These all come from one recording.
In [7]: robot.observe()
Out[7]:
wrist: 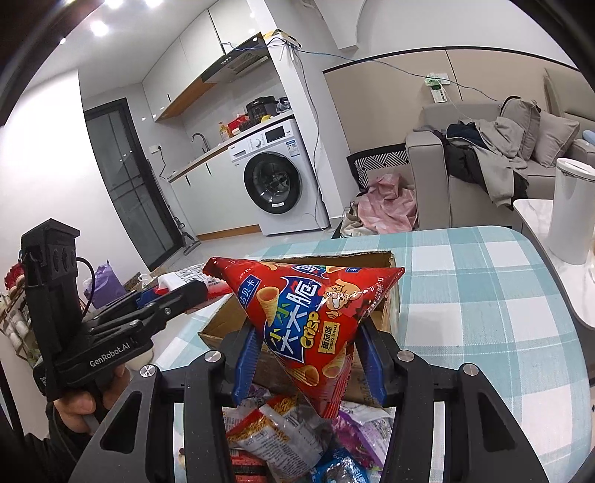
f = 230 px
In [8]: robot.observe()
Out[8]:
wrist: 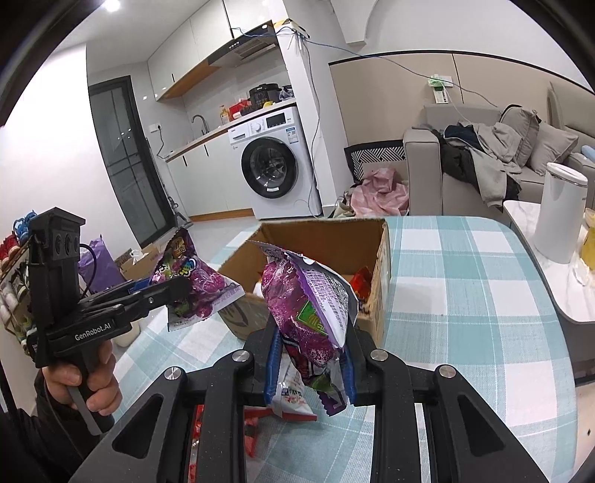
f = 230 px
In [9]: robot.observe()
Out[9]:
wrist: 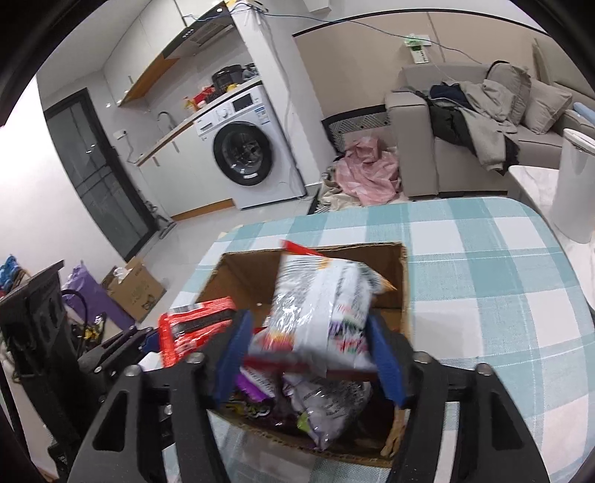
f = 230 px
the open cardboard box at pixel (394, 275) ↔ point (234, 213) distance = 7.5 ft
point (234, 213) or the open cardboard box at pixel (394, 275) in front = The open cardboard box at pixel (394, 275)
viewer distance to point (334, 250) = 0.8 ft
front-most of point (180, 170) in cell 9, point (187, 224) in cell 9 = Point (180, 170) in cell 9
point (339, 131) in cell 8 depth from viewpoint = 7.2 ft
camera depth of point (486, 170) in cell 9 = 3.5 ft
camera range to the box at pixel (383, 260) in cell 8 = 0.9 ft
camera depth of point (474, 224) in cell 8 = 1.5 ft
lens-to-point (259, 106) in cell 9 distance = 4.9 ft
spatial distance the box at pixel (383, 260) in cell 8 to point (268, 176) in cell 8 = 7.0 ft
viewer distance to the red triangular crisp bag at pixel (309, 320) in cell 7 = 0.3 ft
